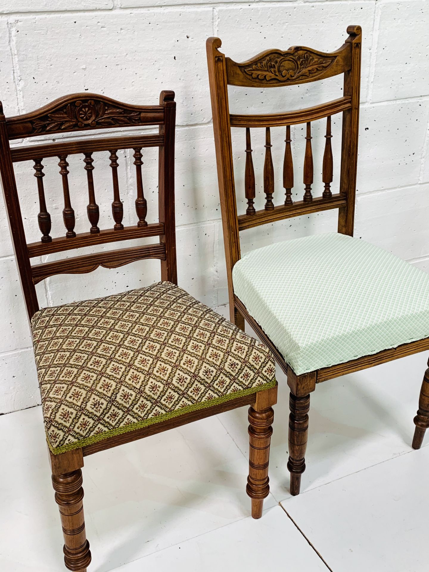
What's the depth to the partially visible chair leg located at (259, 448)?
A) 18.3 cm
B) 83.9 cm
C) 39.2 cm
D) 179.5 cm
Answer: D) 179.5 cm
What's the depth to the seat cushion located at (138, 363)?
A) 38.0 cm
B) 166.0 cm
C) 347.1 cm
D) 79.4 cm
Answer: B) 166.0 cm
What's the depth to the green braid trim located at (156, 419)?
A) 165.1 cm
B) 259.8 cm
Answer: A) 165.1 cm
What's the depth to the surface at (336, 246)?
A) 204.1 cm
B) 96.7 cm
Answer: A) 204.1 cm
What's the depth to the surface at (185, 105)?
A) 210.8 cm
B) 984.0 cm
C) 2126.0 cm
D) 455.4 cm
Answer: A) 210.8 cm
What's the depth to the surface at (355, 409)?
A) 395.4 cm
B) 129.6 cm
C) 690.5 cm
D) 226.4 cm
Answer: D) 226.4 cm
